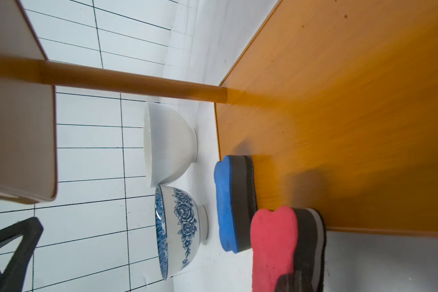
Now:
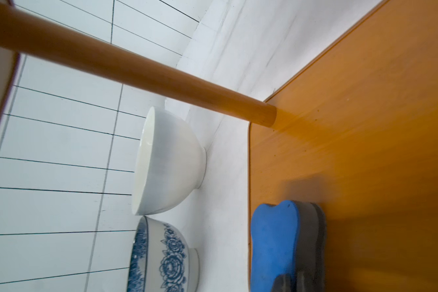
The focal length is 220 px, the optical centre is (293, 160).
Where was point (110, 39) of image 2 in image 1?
[101, 65]
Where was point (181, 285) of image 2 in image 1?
[193, 224]
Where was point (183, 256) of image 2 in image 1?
[191, 205]
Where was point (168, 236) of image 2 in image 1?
[177, 193]
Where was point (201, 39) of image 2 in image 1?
[176, 44]
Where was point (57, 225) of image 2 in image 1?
[95, 230]
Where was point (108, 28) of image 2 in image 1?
[98, 55]
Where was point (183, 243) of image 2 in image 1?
[190, 198]
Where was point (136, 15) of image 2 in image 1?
[118, 37]
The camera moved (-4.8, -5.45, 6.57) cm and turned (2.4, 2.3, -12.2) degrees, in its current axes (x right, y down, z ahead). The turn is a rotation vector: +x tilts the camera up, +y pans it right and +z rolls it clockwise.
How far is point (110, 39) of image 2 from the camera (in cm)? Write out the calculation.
Match in image 1: (101, 65)
Lens distortion: small, but non-square pixels can throw off triangulation
Depth: about 50.9 cm
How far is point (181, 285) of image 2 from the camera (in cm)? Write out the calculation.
Match in image 1: (193, 224)
Lens distortion: small, but non-square pixels can throw off triangulation
Depth: about 21.6 cm
